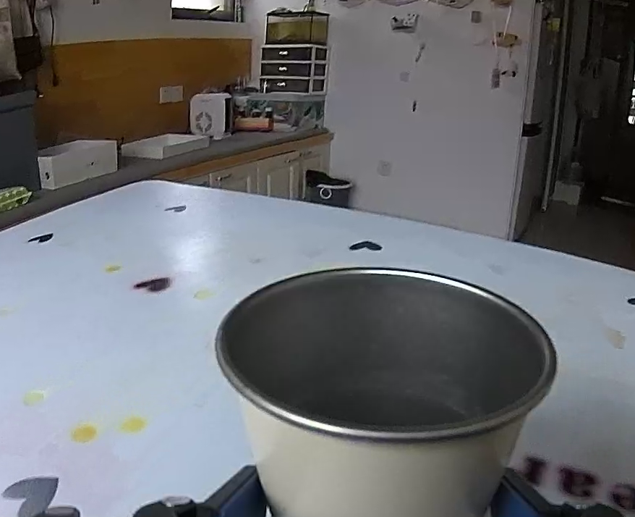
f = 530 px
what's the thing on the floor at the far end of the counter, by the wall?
It's a dark trash bin.
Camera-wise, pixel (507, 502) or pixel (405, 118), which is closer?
pixel (507, 502)
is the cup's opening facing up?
Yes, the cup is upright with its opening facing up.
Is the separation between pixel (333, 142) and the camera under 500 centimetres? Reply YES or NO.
YES
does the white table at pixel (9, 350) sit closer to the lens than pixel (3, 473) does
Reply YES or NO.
NO
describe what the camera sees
A cream cup with a metallic inside is held by the gripper above a white table with heart and dot patterns, with a counter, cabinets and a drawer unit in the background.
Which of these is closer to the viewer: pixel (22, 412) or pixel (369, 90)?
pixel (22, 412)
